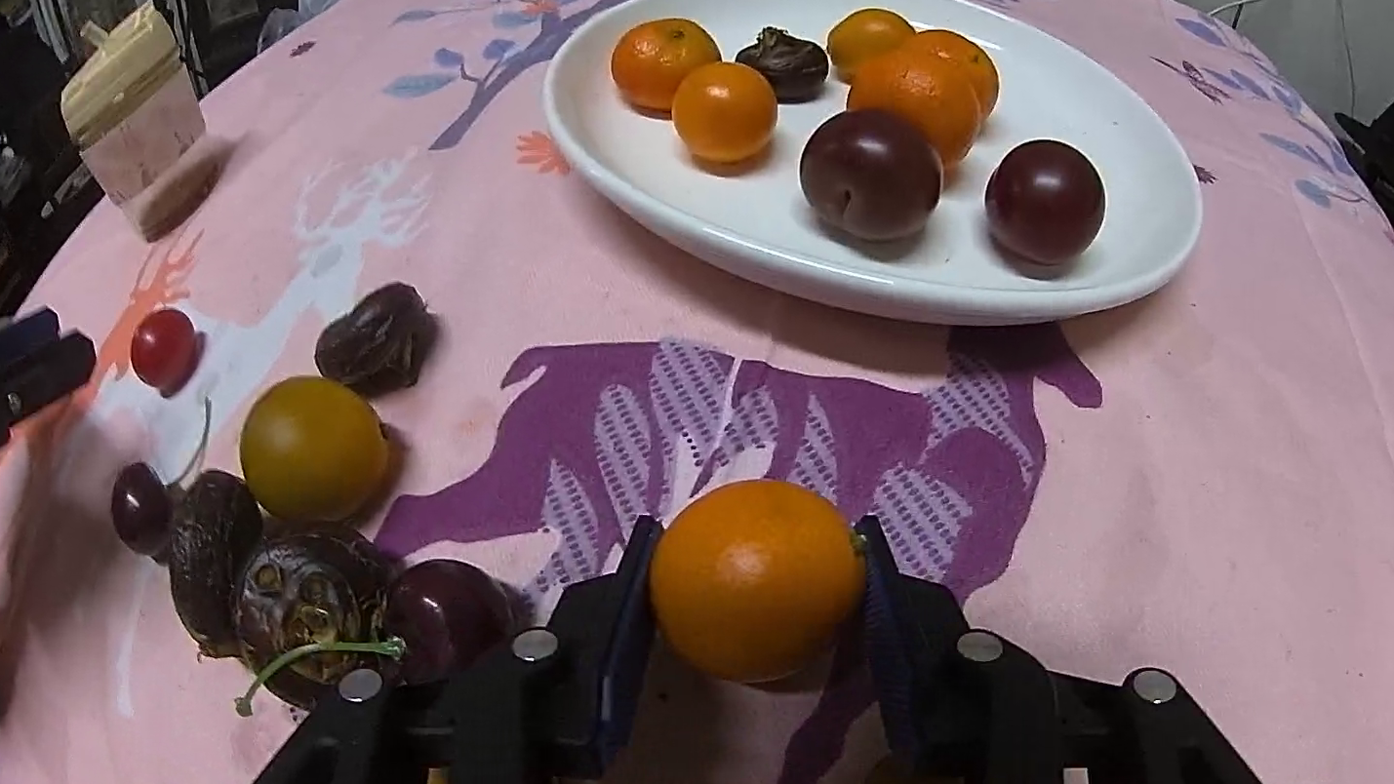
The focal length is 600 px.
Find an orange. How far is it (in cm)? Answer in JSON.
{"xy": [758, 568], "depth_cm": 9.5}
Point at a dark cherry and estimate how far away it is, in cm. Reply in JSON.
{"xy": [872, 173], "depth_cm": 15.3}
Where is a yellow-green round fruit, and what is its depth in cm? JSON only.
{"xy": [314, 446], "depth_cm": 10.9}
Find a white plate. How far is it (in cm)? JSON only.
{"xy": [959, 260], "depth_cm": 17.6}
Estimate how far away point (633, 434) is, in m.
0.14
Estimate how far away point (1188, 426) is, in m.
0.15
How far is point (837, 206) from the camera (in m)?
0.16
